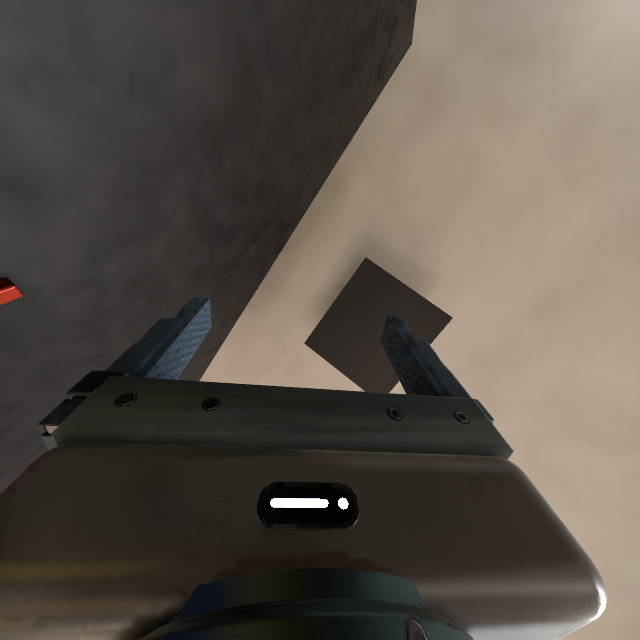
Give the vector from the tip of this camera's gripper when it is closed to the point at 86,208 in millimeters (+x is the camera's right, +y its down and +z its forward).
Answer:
(-163, -84, 27)

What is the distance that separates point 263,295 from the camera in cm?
161.0

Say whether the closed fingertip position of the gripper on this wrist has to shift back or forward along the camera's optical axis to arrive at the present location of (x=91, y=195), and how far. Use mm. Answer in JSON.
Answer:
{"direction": "forward", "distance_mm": 25}

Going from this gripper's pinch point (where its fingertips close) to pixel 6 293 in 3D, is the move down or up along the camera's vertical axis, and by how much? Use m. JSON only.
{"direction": "up", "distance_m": 0.019}

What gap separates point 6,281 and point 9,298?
1.2cm

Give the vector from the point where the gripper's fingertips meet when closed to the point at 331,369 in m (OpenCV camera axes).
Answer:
(0.082, 0.301, 1.381)

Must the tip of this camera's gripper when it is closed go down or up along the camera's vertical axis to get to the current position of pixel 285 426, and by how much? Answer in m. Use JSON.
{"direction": "down", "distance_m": 0.026}

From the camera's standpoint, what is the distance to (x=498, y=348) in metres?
1.321

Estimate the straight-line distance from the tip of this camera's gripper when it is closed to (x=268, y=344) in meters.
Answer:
1.509

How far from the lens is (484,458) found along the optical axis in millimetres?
64

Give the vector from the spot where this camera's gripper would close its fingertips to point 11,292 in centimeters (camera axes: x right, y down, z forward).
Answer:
(-20.0, -2.0, 1.1)

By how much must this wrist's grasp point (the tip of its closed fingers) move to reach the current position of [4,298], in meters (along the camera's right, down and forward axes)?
(-0.203, -0.015, 0.010)

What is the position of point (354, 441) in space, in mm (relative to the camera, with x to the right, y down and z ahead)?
(9, 30, 63)

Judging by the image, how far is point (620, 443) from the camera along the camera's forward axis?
123.1 cm

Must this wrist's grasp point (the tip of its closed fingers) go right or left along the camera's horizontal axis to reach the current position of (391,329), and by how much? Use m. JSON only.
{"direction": "right", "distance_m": 0.056}

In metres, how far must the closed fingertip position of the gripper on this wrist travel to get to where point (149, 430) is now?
0.112

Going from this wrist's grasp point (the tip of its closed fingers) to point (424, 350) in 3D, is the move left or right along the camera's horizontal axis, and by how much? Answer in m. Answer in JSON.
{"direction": "right", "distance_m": 0.066}

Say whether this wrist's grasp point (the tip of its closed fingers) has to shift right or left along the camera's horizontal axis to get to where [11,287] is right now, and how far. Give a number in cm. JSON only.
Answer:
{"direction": "left", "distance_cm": 19.8}
